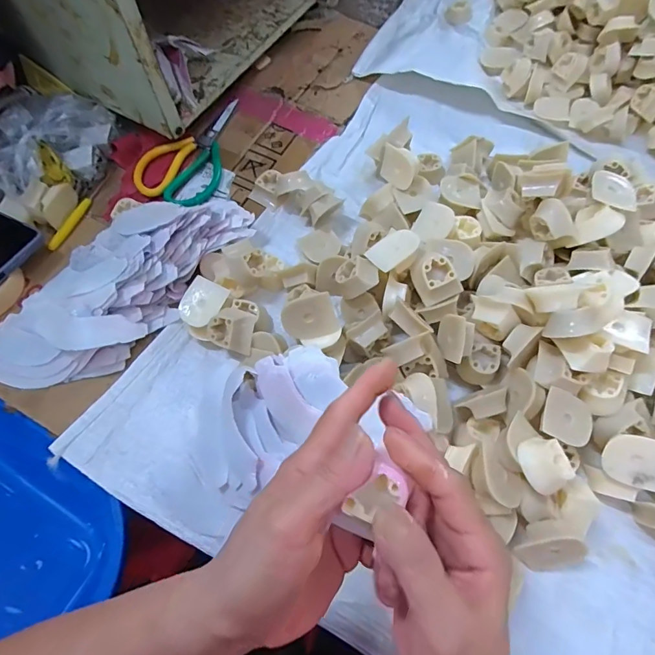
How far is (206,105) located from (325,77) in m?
0.187

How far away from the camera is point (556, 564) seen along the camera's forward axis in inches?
13.20

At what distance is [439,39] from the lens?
25.63 inches

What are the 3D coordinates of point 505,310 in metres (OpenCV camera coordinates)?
(0.160, -0.015, 0.373)

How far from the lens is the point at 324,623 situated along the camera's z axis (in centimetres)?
33.3

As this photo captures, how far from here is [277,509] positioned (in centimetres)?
19.4

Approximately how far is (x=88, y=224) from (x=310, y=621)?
0.511 metres

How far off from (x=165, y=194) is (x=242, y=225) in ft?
0.428

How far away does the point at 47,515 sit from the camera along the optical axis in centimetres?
57.0

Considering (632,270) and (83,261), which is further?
(83,261)

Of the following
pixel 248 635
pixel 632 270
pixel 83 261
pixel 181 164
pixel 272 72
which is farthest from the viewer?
pixel 272 72

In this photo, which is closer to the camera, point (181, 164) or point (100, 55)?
point (100, 55)

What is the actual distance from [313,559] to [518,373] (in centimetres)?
26.4

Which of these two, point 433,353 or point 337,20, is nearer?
point 433,353

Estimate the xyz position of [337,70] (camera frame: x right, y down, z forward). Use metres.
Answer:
(0.015, -0.386, 0.624)

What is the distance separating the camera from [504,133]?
1.881 feet

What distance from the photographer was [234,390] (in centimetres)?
39.6

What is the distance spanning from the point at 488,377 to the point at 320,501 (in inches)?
10.51

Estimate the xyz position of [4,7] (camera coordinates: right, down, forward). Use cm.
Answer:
(-37.8, -37.5, 48.7)

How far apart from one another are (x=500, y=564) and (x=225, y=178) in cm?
50.6

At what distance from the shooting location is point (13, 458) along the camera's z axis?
590 millimetres

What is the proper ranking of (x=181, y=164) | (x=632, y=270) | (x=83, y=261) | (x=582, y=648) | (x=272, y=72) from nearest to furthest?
(x=582, y=648)
(x=632, y=270)
(x=83, y=261)
(x=181, y=164)
(x=272, y=72)

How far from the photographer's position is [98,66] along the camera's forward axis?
490 millimetres
